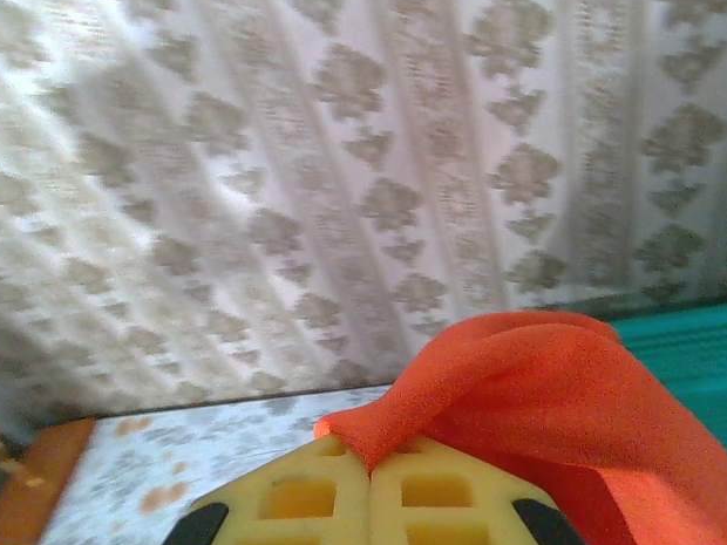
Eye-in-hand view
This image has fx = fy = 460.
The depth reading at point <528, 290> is 55.8 cm.
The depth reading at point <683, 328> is 49.6 cm.
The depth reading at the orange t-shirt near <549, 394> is 10.2 cm.
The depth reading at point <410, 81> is 40.8 cm.
